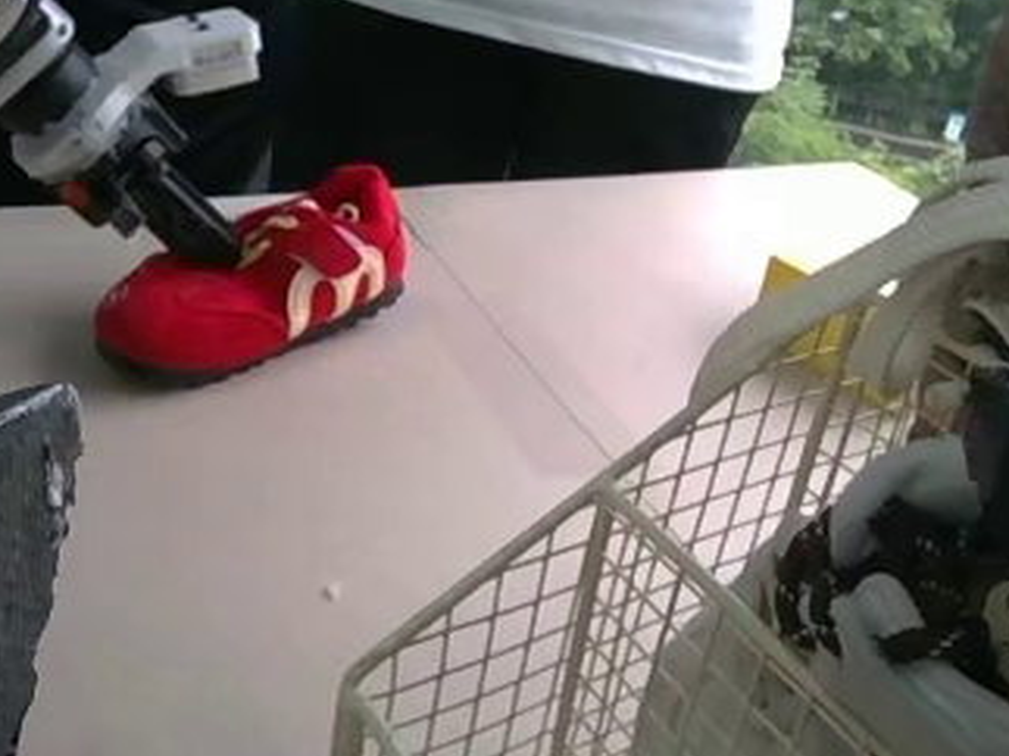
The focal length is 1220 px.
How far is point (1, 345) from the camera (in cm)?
54.4
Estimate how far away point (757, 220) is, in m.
0.789
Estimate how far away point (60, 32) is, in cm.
51.1
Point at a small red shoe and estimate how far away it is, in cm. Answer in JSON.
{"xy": [320, 267], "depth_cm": 55.2}
